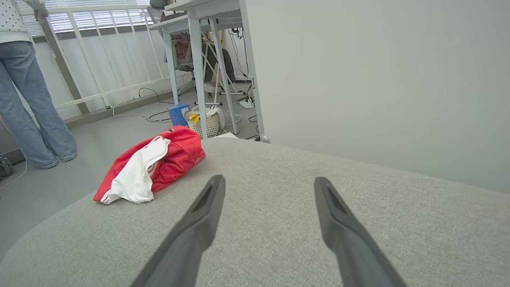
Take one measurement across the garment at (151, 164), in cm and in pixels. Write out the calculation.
Actual span ≈ 19.3 cm
Edges: (102, 202), (195, 133)
Span in pixels = √((195 - 102)² + (202 - 133)²) = 116 px
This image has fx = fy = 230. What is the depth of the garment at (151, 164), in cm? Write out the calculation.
Depth = focal length × actual span / span in pixels = 230 × 19.3 / 116 = 38.3 cm
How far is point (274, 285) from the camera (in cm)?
20.8
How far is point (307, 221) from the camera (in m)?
0.27
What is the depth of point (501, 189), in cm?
41.5
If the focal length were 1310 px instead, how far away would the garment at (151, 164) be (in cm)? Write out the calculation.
Depth = focal length × actual span / span in pixels = 1310 × 19.3 / 116 = 218.0 cm
